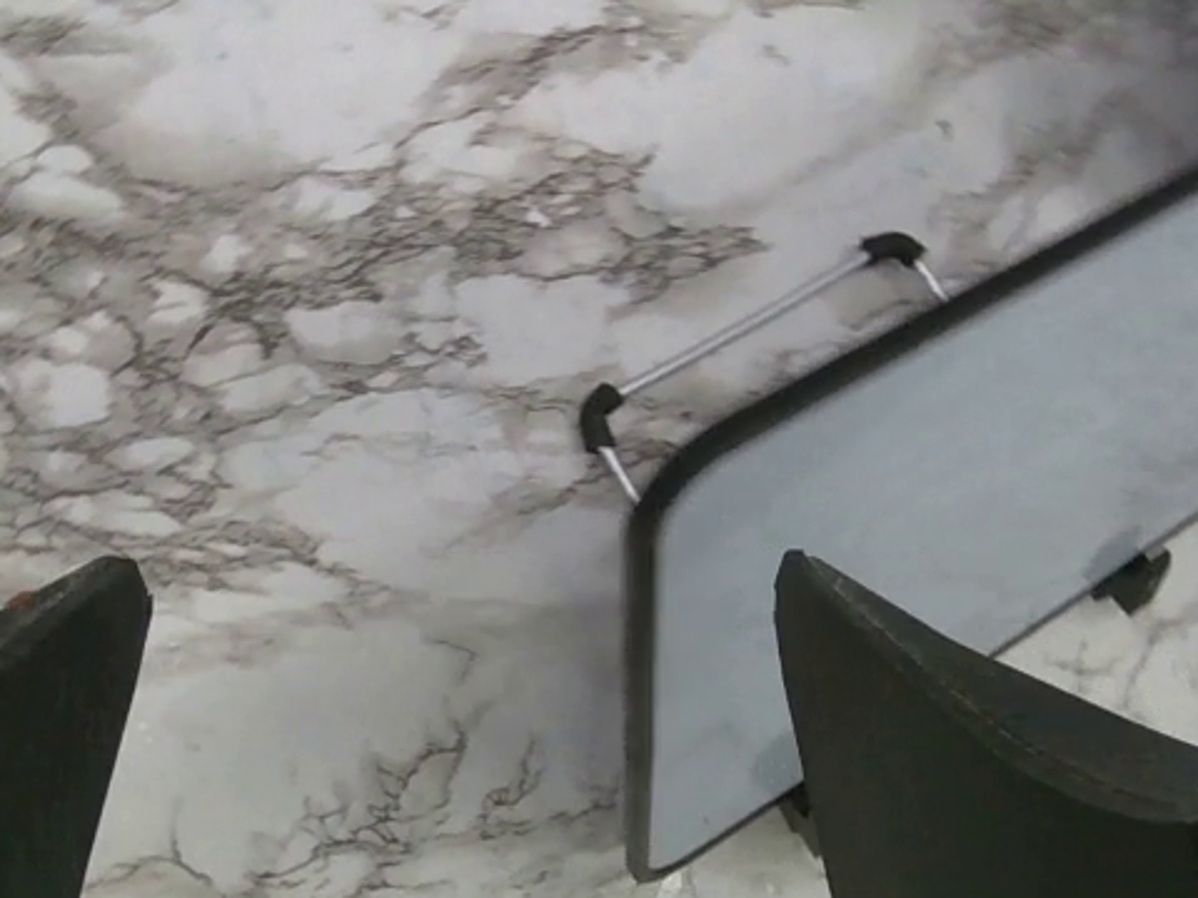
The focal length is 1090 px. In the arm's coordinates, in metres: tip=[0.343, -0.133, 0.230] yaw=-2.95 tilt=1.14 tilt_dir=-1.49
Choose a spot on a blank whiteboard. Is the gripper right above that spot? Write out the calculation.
Blank whiteboard: pixel (1017, 437)
Going straight down, the gripper lands at: (336, 665)
Gap right in the picture ≈ 0.147 m
Gap up in the picture ≈ 0.046 m
Picture right, in the arm's axes = (cos(yaw), sin(yaw)) = (cos(-2.95), sin(-2.95)) = (-0.982, -0.190)
Picture up, in the arm's axes = (-sin(yaw), cos(yaw)) = (0.190, -0.982)
Move = gap right × picture right + gap up × picture up = 0.147 × (-0.982, -0.190) + 0.046 × (0.190, -0.982) = (-0.136, -0.073) m
Target = tip + move = (0.343, -0.133) + (-0.136, -0.073) = (0.207, -0.206) m
Length of the move = √((-0.136)² + (-0.073)²) = 0.154 m
Lined up (within 0.02 m)? 0.154 ≥ 0.02, so no
